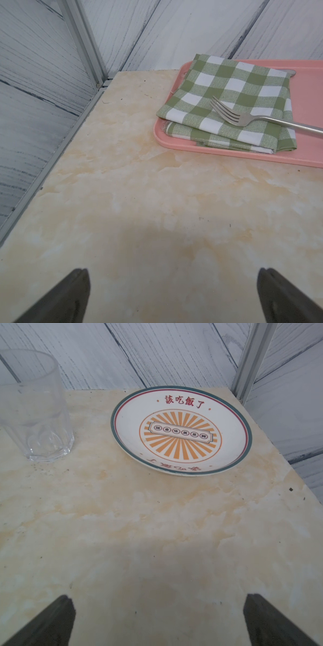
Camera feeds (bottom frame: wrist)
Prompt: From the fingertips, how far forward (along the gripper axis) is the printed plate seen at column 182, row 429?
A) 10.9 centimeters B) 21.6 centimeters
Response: B

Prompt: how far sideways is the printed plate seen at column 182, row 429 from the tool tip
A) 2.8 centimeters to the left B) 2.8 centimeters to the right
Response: B

